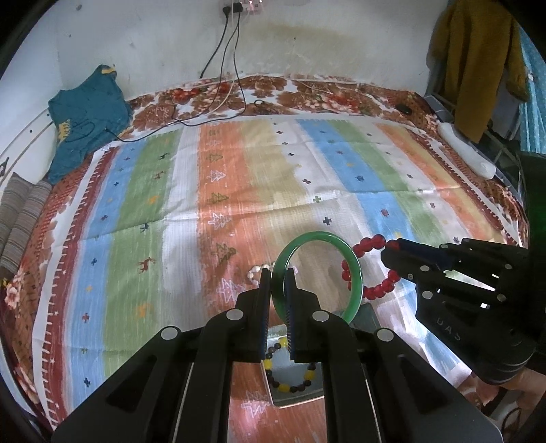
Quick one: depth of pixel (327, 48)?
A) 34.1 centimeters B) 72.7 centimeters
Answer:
B)
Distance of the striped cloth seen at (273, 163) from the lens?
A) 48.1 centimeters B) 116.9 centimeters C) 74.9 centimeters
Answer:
A)
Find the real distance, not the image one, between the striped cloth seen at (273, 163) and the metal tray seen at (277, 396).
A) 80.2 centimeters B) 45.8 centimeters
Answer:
B)
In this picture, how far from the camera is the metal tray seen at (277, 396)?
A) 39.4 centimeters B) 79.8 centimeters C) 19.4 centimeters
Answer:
C)
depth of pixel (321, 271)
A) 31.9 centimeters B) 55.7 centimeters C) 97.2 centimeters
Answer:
A)
